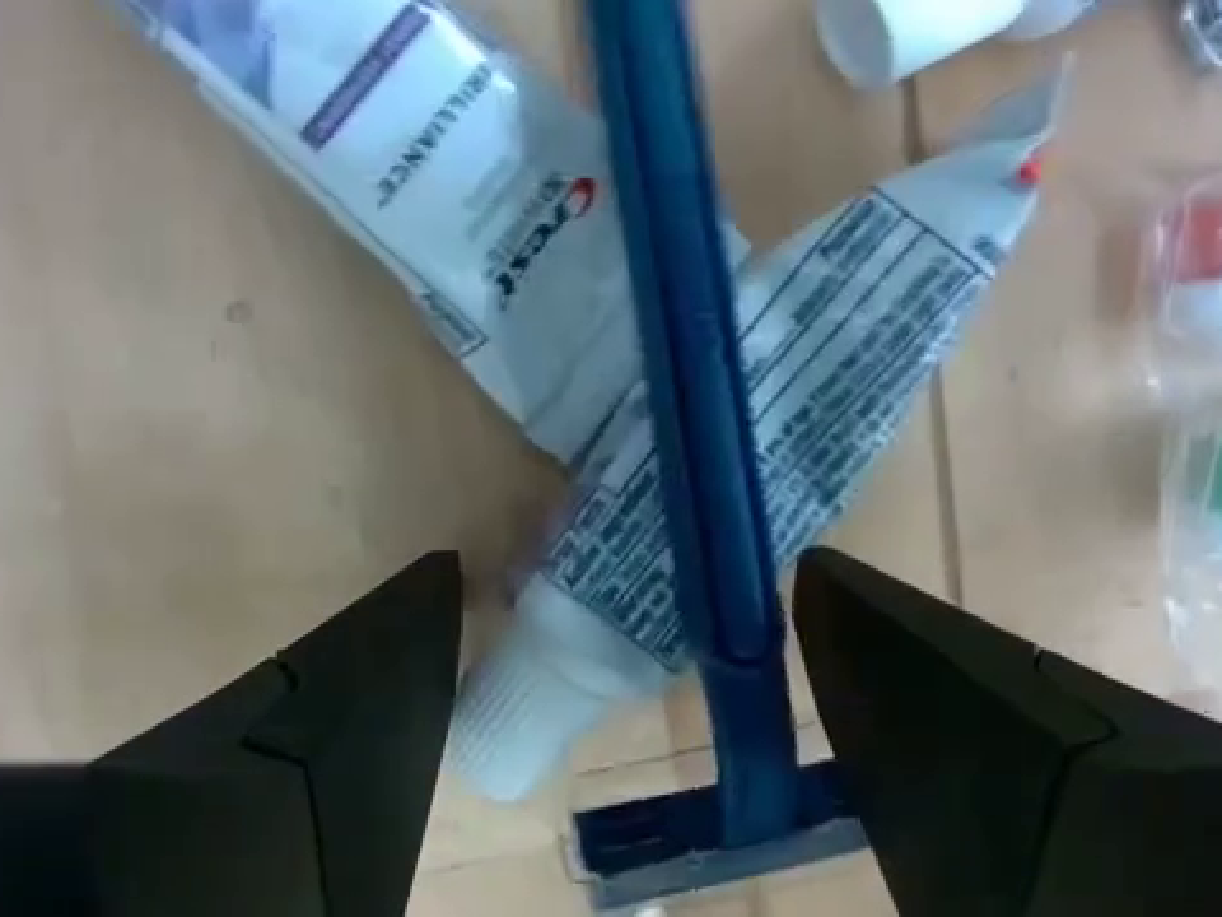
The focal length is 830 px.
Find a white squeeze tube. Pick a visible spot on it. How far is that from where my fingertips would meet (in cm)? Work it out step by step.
Where the fingertips would meet: pixel (647, 601), depth: about 10.9 cm
White squeeze tube: pixel (434, 143), depth: about 8.8 cm
Forward = object depth - fingertip depth = 8.8 - 10.9 = -2.1 cm
Right of the fingertips: about -2.5 cm
Down from the fingertips: about -5.2 cm
Distance = sqrt(forward^2 + right^2 + down^2) = sqrt((-2.1)^2 + (-2.5)^2 + (-5.2)^2) = 6.1 cm
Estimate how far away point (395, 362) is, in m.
0.105
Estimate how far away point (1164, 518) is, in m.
0.120
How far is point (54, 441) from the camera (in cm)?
10.1
